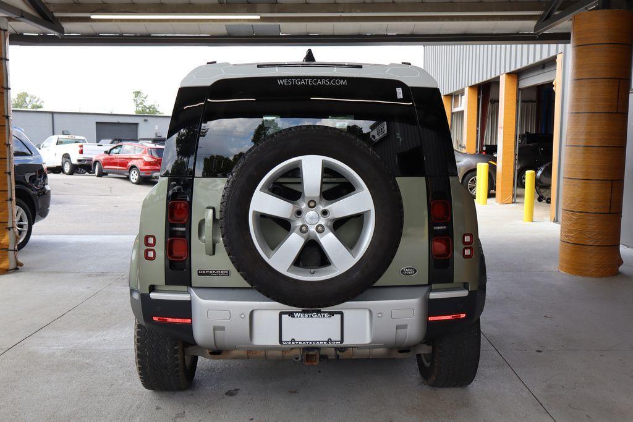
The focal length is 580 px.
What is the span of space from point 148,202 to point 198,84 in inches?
26.4

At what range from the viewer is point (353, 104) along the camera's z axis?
3.05 m

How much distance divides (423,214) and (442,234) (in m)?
0.15

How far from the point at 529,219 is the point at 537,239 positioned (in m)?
2.30

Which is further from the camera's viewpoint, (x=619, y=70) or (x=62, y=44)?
(x=62, y=44)

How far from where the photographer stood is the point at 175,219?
2986 mm

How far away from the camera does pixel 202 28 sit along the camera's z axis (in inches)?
338

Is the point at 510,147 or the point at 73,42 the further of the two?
the point at 510,147

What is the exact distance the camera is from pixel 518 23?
27.7ft

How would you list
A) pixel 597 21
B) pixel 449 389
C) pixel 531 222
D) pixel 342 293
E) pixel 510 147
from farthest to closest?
pixel 510 147
pixel 531 222
pixel 597 21
pixel 449 389
pixel 342 293

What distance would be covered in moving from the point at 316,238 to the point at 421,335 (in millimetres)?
804

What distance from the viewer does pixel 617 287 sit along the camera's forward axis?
6.23 metres

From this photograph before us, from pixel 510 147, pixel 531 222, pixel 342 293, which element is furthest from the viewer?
pixel 510 147

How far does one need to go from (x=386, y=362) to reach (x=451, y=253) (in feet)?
4.44

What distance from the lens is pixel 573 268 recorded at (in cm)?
686

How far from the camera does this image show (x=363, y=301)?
9.67ft

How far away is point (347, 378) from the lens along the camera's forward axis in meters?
3.81

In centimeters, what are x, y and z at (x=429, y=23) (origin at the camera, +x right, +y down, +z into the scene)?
(159, -265, 826)

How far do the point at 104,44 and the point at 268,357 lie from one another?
7.55m

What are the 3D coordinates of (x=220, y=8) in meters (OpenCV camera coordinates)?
(-1.26, -2.66, 7.67)

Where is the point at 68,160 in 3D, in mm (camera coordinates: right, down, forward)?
(-10723, -2190, 25266)

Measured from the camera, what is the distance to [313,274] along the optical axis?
278 centimetres
